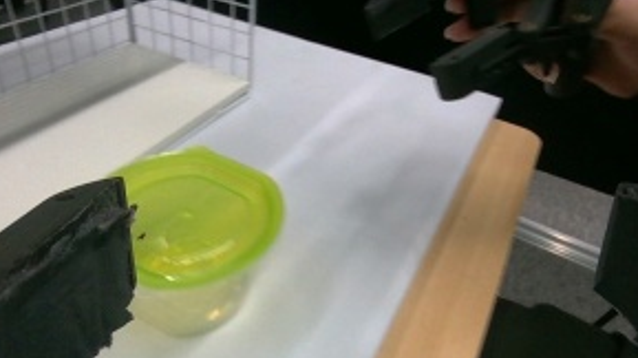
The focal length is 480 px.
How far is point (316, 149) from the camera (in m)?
0.431
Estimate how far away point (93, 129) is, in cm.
38.9
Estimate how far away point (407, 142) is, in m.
0.457
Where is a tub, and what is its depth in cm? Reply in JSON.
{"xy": [197, 237], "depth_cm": 24.8}
